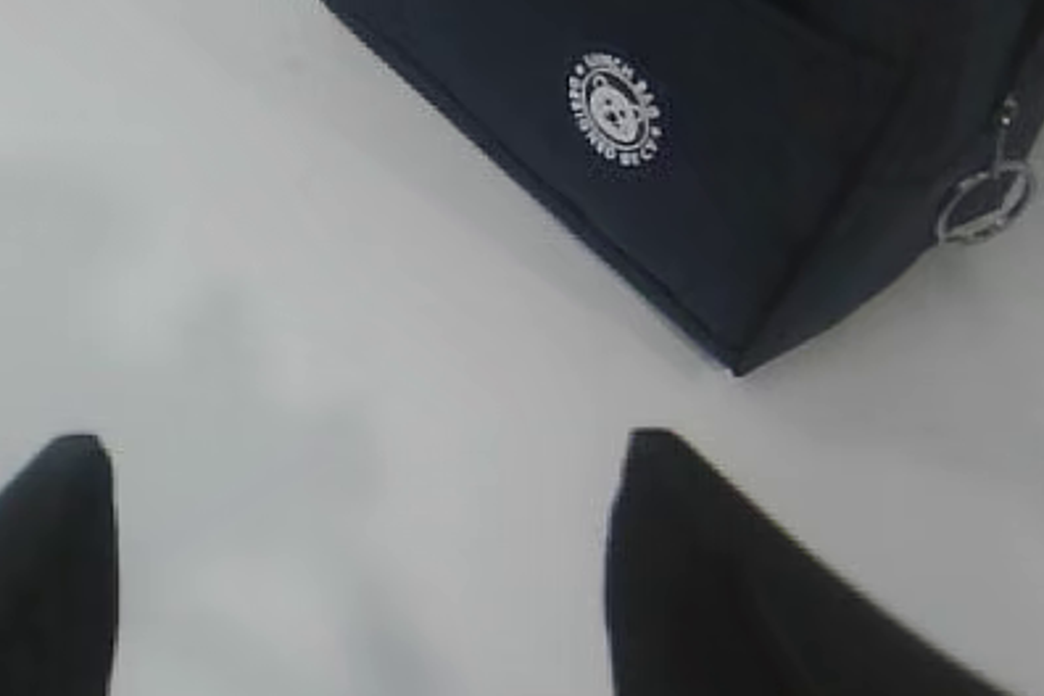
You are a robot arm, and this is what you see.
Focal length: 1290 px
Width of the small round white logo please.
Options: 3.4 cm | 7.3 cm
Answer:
3.4 cm
